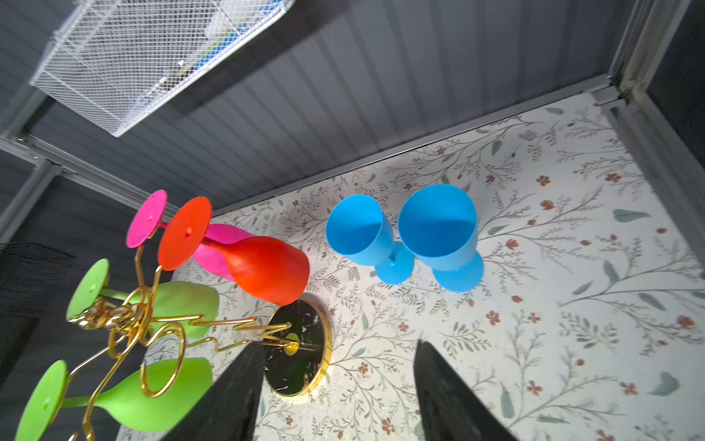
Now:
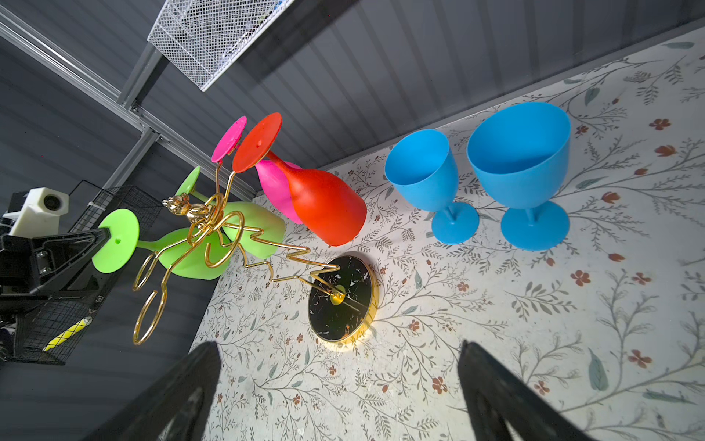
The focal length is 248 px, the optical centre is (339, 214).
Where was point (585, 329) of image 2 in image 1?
[497, 365]
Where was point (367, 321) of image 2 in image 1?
[323, 369]
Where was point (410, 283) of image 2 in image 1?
[358, 325]
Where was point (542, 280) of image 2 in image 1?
[465, 320]
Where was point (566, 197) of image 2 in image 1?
[481, 242]
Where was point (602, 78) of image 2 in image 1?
[503, 132]
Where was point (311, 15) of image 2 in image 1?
[239, 57]
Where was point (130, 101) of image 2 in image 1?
[14, 131]
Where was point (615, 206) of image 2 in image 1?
[515, 253]
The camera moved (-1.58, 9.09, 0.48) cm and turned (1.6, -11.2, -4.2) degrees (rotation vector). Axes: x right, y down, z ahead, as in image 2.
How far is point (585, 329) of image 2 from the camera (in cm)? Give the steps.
In image 1: (497, 365)
Lens distortion: small, but non-square pixels can throw off triangulation
Depth by eye ≈ 26.5 cm
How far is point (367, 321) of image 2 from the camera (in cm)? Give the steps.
In image 1: (323, 369)
Lens distortion: small, but non-square pixels can throw off triangulation
Depth by eye ≈ 41.6 cm
